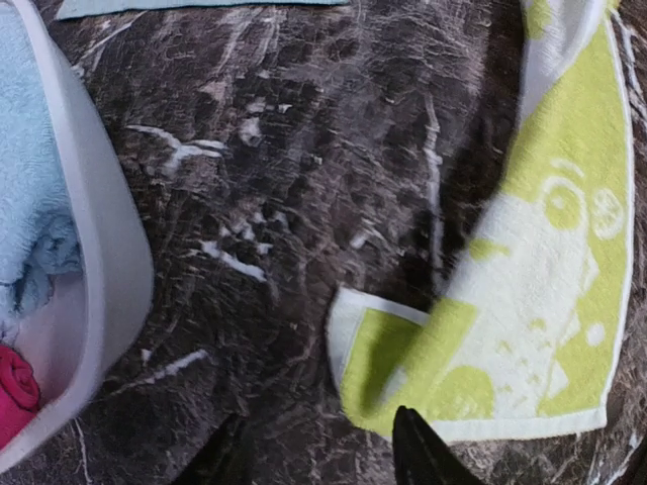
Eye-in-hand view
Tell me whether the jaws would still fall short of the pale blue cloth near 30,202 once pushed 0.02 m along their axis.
yep

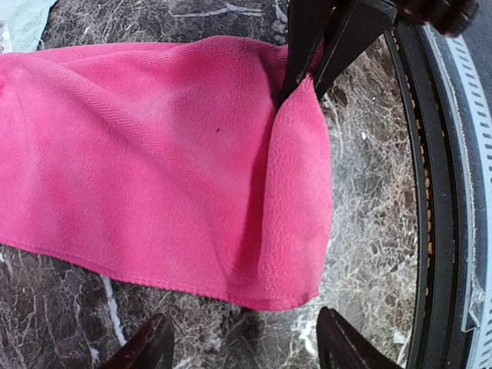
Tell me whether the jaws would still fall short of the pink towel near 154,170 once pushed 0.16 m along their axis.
nope

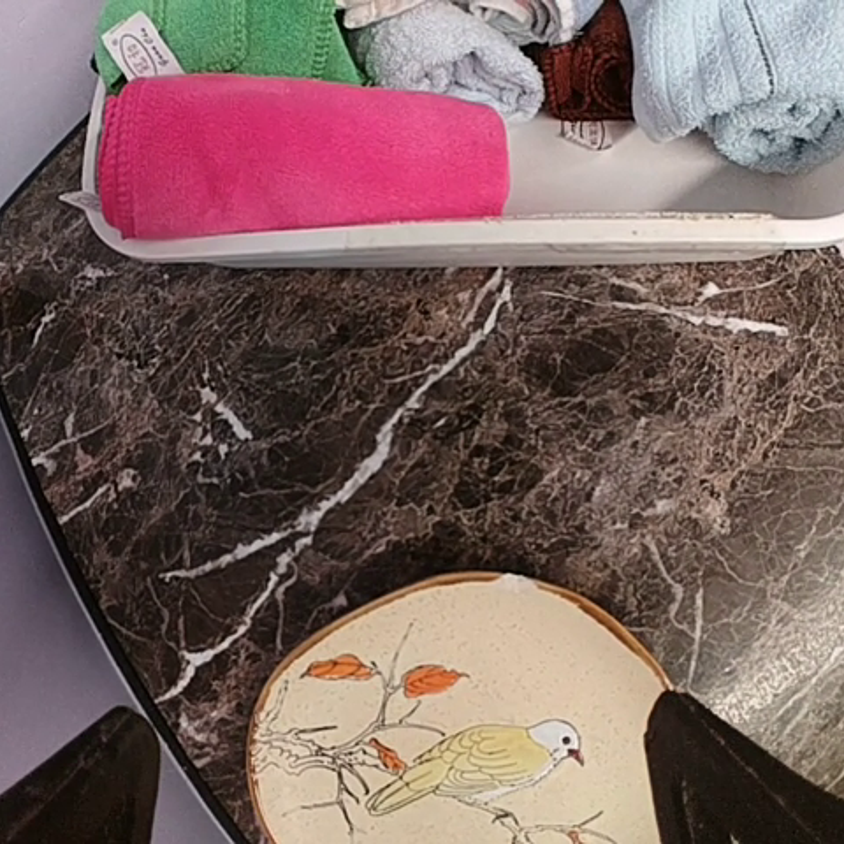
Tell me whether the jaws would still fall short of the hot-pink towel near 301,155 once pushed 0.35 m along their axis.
nope

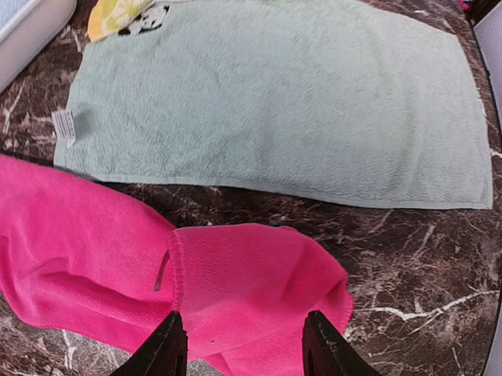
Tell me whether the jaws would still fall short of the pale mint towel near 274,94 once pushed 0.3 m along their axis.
nope

